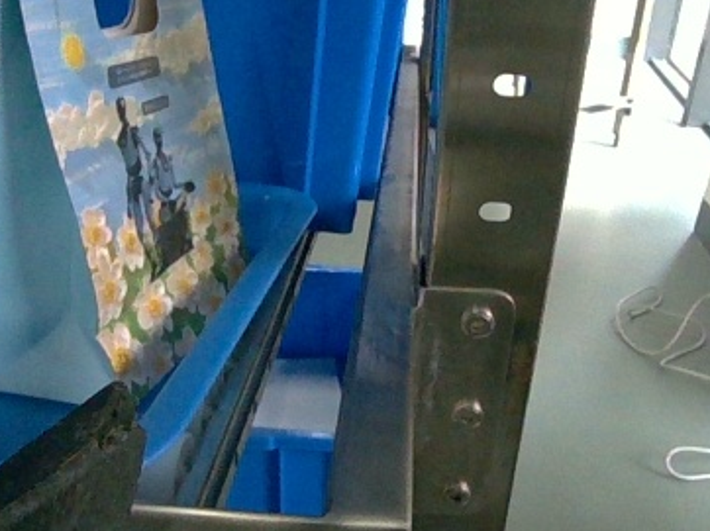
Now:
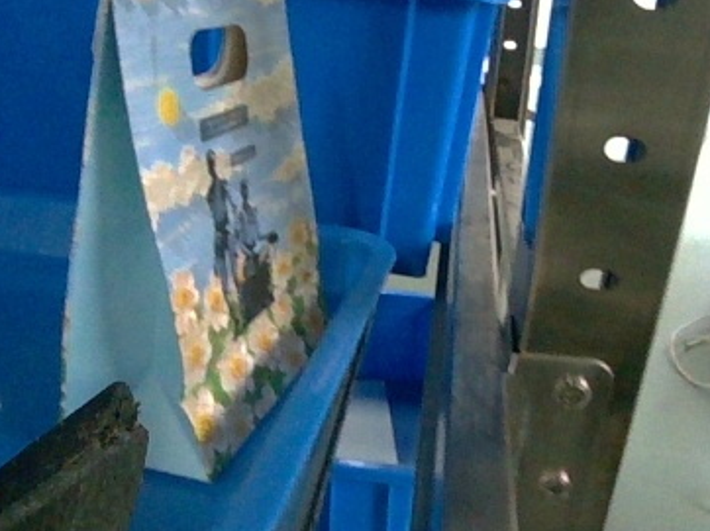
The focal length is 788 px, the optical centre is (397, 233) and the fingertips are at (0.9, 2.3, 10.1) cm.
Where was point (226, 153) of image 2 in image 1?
[137, 101]
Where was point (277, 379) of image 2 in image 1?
[197, 321]
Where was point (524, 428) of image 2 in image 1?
[435, 359]
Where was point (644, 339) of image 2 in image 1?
[543, 268]
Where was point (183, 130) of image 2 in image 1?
[90, 75]
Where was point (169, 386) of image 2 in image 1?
[85, 322]
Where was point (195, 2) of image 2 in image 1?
out of view
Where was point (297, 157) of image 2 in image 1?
[212, 111]
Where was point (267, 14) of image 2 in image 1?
out of view
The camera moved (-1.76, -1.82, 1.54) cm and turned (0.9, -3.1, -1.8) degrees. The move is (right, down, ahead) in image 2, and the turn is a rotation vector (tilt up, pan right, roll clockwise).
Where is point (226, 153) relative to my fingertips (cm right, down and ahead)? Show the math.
Same point in image 1: (137, 101)
Lens distortion: small
Without the rotation = (137, 101) rotated by (-0.9, 3.1, 1.8) degrees = (188, 108)
Disparity in y = 108 - 153 = -45 px
Pixels from centre = 108 - 233 = -125 px
Depth = (focal length * move down - pixels from centre * move ahead) / disparity = (788 * (-1.82) - (-125) * 1.54) / (-45) = (-1434.16 - (-192.5)) / (-45) = -1241.66 / (-45) = 27.6 cm
Right of the camera = (x - centre x) * depth / focal length = (226 - 397) * 27.6 / 788 = -6.0 cm
Down from the camera = (y - centre y) * depth / focal length = (153 - 233) * 27.6 / 788 = -2.8 cm
From the fingertips = (right, down, depth) - fingertips = (-6.0, -2.8, 27.6) - (0.9, 2.3, 10.1) = (-6.9, -5.1, 17.5) cm
Between the fingers? no
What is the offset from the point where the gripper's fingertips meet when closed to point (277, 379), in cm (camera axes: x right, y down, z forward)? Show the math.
Same point in image 1: (197, 321)
Lens distortion: small
Without the rotation = (197, 321) rotated by (-0.9, 3.1, 1.8) degrees = (239, 327)
Disparity in y = 327 - 379 = -52 px
Pixels from centre = 327 - 233 = 94 px
Depth = (focal length * move down - pixels from centre * move ahead) / disparity = (788 * (-1.82) - 94 * 1.54) / (-52) = (-1434.16 - 144.76) / (-52) = -1578.92 / (-52) = 30.4 cm
Right of the camera = (x - centre x) * depth / focal length = (277 - 397) * 30.4 / 788 = -4.6 cm
Down from the camera = (y - centre y) * depth / focal length = (379 - 233) * 30.4 / 788 = 5.6 cm
From the fingertips = (right, down, depth) - fingertips = (-4.6, 5.6, 30.4) - (0.9, 2.3, 10.1) = (-5.5, 3.3, 20.3) cm
Between the fingers? no
